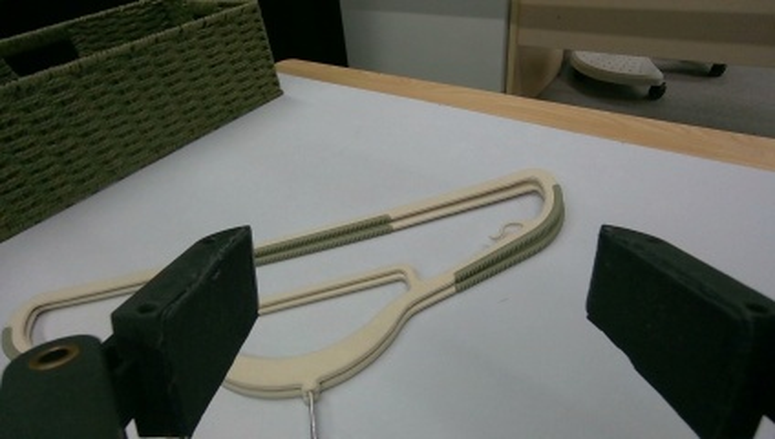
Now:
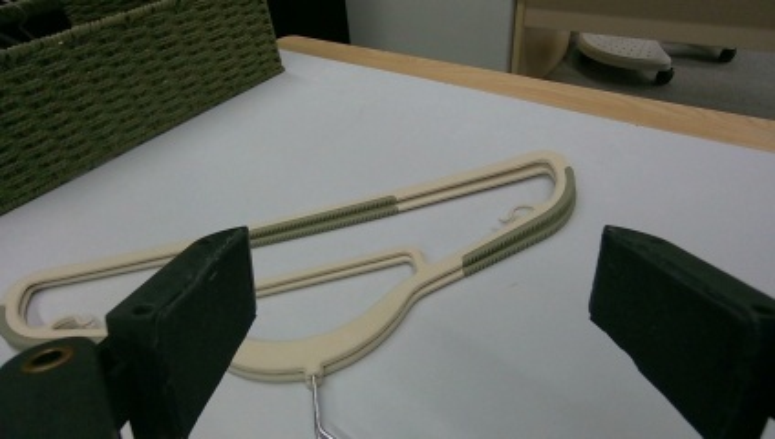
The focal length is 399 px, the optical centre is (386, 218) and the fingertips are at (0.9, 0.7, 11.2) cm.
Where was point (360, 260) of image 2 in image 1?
[354, 279]
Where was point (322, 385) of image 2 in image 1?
[318, 400]
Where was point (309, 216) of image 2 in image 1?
[305, 236]
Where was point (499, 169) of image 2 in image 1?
[490, 187]
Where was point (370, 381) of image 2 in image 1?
[365, 396]
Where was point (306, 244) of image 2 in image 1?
[302, 263]
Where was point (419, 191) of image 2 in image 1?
[414, 209]
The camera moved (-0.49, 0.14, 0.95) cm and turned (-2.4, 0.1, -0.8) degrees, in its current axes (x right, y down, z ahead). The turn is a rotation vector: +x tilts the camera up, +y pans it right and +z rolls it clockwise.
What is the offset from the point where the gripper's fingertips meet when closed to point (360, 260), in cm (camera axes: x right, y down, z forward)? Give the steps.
In image 1: (354, 279)
Lens distortion: small
Without the rotation = (354, 279) rotated by (2.4, -0.1, 0.8) degrees = (353, 262)
Parallax in x = 353 − 360 = -7 px, too small to triangulate
Depth ≈ 26.6 cm
Right of the camera = (x − centre x) × depth / focal length = (360 − 386) × 26.6 / 399 = -1.7 cm
Down from the camera = (y − centre y) × depth / focal length = (260 − 218) × 26.6 / 399 = 2.8 cm
From the fingertips = (right, down, depth) − fingertips = (-1.7, 2.8, 26.6) − (0.9, 0.7, 11.2) = (-2.6, 2.1, 15.4) cm
Is that point where the fingertips would close? no
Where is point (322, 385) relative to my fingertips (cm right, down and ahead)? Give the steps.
In image 1: (318, 400)
Lens distortion: small
Without the rotation = (318, 400) rotated by (2.4, -0.1, 0.8) degrees = (316, 379)
Parallax in x = 316 − 322 = -6 px, too small to triangulate
Depth ≈ 20.9 cm
Right of the camera = (x − centre x) × depth / focal length = (322 − 386) × 20.9 / 399 = -3.4 cm
Down from the camera = (y − centre y) × depth / focal length = (385 − 218) × 20.9 / 399 = 8.7 cm
From the fingertips = (right, down, depth) − fingertips = (-3.4, 8.7, 20.9) − (0.9, 0.7, 11.2) = (-4.3, 8.0, 9.7) cm
Is that point where the fingertips would close? no
